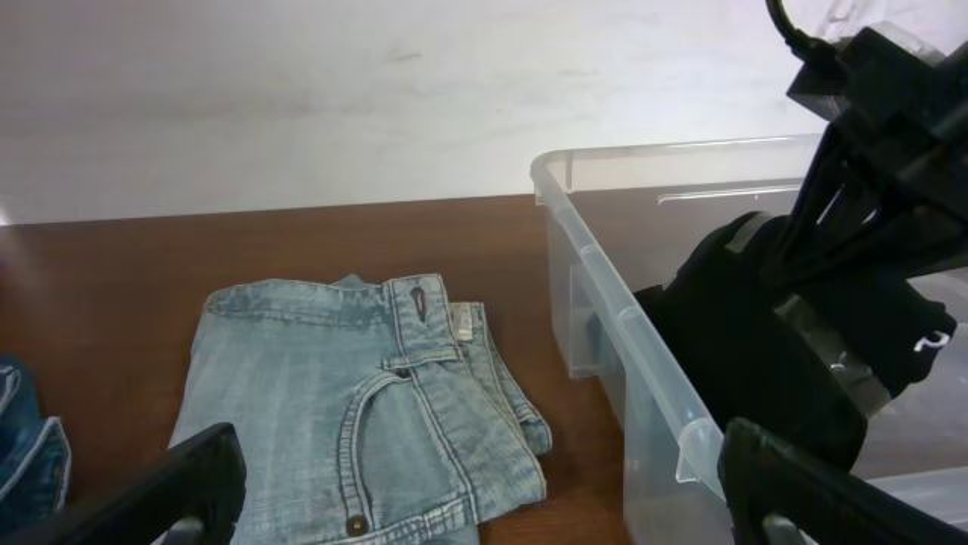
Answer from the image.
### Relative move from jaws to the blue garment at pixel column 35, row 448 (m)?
0.234 left / 0.121 down / 0.116 forward

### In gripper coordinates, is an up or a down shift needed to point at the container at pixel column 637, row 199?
down

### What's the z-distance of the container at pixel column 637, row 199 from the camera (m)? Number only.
0.364

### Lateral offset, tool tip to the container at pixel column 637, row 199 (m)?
0.113 right

